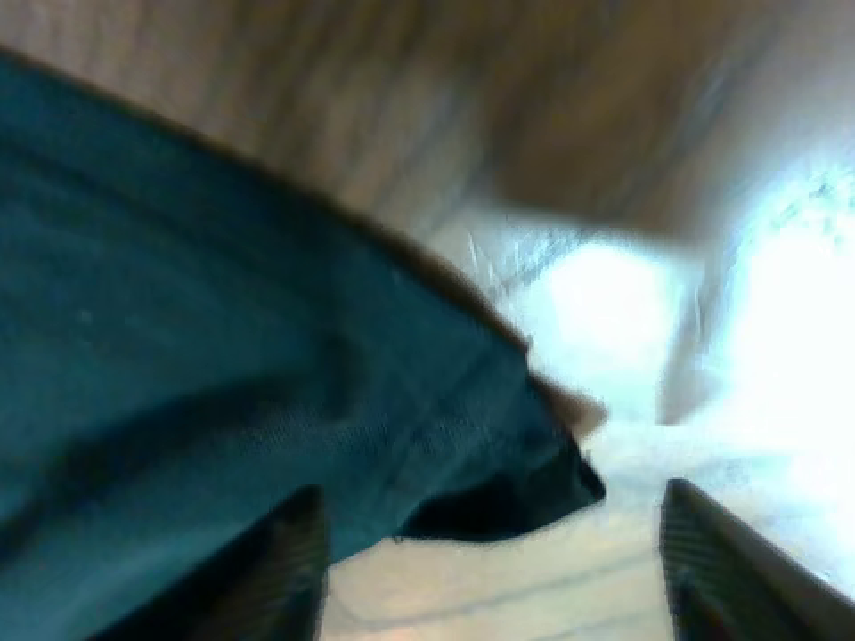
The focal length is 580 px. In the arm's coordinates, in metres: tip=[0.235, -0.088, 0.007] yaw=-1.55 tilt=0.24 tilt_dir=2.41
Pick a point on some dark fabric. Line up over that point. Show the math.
Dark fabric: at (196, 358)
Spot straight below the gripper: (505, 446)
Error right in the image ≈ -0.060 m
Error up in the image ≈ 0.014 m
Image right, in the arm's axes = (cos(yaw), sin(yaw)) = (cos(-1.55), sin(-1.55)) = (0.021, -1.000)
Image up, in the arm's axes = (-sin(yaw), cos(yaw)) = (1.000, 0.021)
Move = error right · image right + error up · image up = -0.060 · (0.021, -1.000) + 0.014 · (1.000, 0.021) = (0.013, 0.060) m
Target = tip + move = (0.235, -0.088) + (0.013, 0.060) = (0.248, -0.028) m
Length of the move = √(0.013² + 0.060²) = 0.061 m
Lined up to begin with (within 0.02 m)? 0.061 ≥ 0.02, so no
